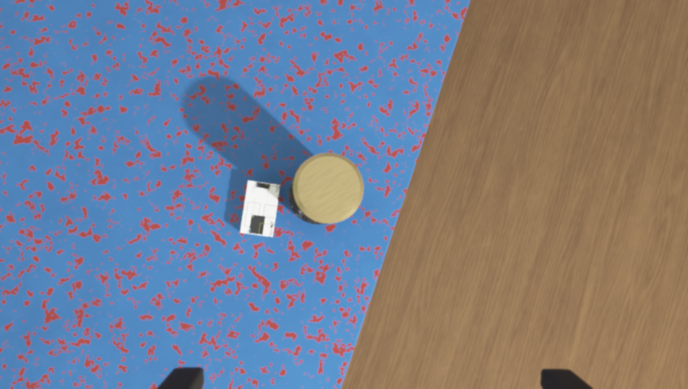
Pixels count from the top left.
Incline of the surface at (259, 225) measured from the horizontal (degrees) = 0
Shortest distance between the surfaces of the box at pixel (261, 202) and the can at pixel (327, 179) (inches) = 0.4
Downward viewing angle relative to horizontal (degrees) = 81
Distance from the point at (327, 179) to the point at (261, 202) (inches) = 4.7
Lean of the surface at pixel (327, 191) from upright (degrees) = 90
